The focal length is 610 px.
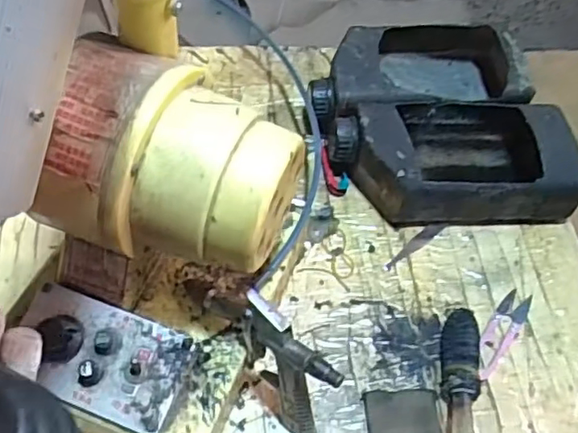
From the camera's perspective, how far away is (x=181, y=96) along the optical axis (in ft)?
1.13

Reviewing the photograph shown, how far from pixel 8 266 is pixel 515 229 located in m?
0.46

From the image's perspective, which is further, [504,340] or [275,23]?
[275,23]

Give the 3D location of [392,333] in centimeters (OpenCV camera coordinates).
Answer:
(8.5, 9.7, 50.2)

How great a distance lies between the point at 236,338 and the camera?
427mm

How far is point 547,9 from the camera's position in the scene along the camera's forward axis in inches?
61.97

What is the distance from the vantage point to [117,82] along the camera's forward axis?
0.33 meters

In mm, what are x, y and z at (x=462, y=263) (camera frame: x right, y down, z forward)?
(157, 43, 549)

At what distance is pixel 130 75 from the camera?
0.33 metres

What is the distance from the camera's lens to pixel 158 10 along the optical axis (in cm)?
33.7

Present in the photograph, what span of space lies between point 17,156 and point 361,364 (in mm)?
339

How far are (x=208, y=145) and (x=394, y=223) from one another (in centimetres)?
27.6

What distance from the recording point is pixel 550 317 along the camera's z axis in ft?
1.71

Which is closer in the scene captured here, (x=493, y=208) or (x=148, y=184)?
(x=148, y=184)

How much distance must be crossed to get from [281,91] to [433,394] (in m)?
0.34

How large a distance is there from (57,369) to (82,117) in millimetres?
170

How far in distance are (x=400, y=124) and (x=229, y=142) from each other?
10.48 inches

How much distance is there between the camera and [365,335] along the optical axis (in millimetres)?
499

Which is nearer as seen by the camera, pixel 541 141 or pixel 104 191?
pixel 104 191

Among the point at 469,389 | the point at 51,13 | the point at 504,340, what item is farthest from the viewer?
the point at 504,340

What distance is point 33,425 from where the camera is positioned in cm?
26.2

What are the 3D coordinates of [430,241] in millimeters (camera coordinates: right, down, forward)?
(131, 23, 563)

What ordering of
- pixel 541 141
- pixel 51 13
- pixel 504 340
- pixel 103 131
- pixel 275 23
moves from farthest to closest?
pixel 275 23, pixel 541 141, pixel 504 340, pixel 103 131, pixel 51 13
